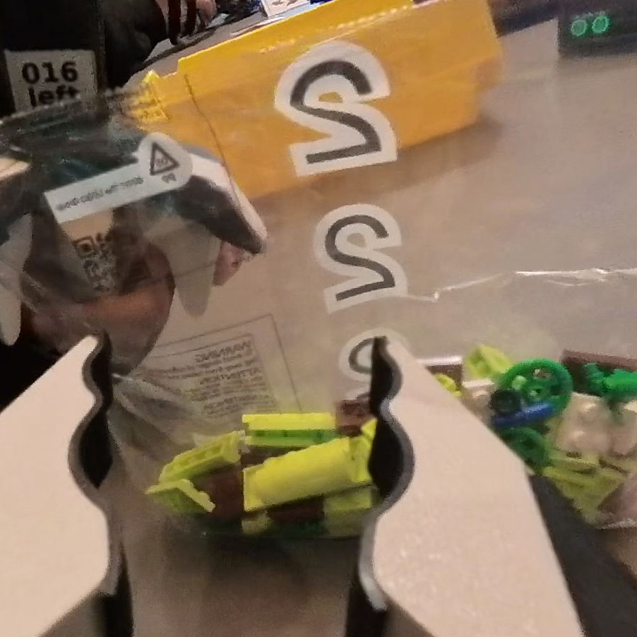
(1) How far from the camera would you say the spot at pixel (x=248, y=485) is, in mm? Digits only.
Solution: 178
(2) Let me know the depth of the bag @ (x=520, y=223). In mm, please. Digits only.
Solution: 146
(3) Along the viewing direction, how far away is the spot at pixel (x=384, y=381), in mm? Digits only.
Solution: 125
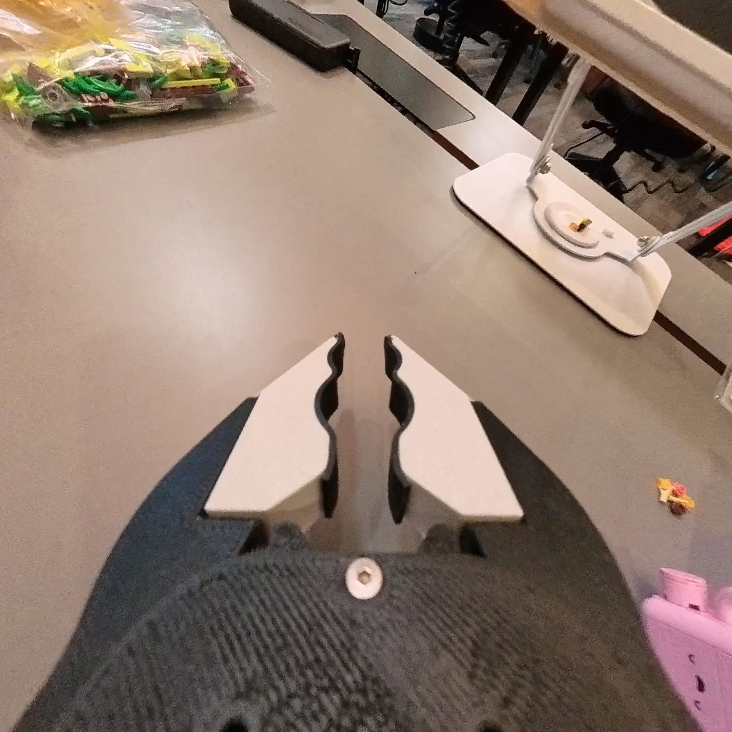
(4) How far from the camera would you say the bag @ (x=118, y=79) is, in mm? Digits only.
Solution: 218
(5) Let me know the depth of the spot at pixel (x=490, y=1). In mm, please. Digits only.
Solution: 1311
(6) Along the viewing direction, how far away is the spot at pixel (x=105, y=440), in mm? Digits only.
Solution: 137
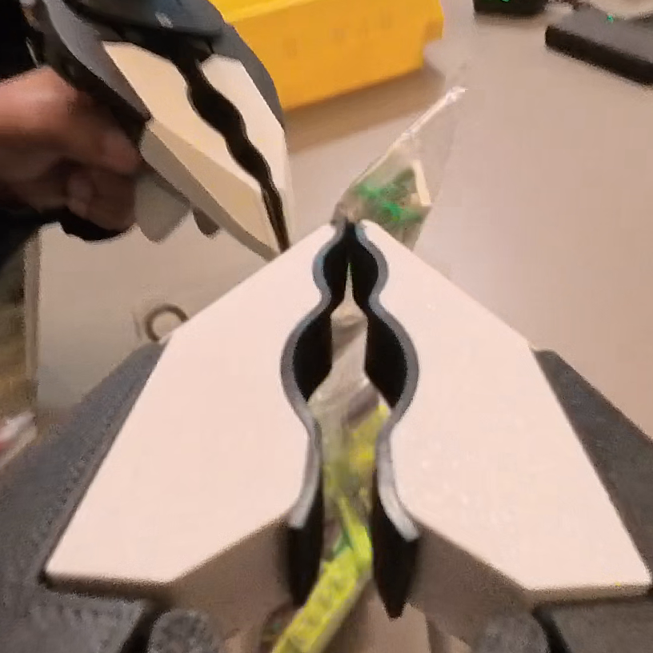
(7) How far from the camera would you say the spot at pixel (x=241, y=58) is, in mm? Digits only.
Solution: 275
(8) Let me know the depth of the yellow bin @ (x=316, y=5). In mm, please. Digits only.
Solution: 535
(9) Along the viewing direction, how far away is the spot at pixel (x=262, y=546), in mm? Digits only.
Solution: 70
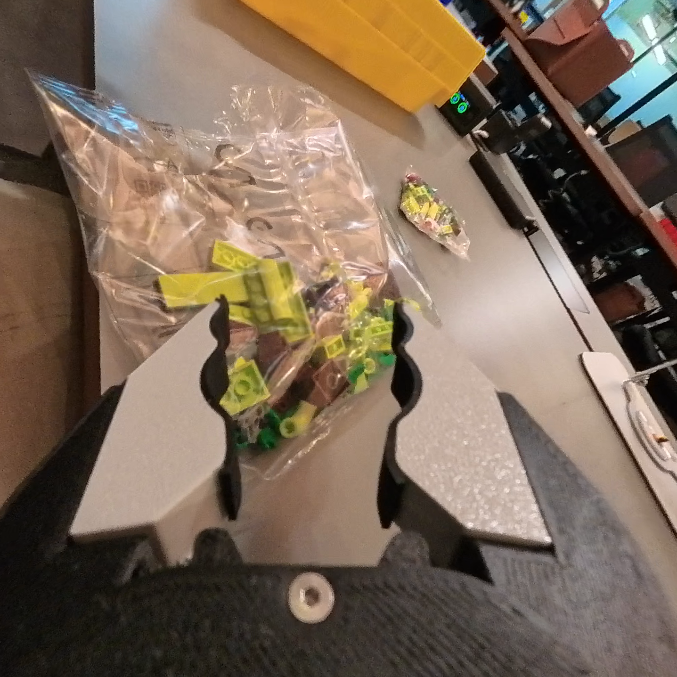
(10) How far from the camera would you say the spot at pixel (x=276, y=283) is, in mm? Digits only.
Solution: 169
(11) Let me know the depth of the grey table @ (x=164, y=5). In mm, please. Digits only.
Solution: 258
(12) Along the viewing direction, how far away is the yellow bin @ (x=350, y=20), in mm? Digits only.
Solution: 375
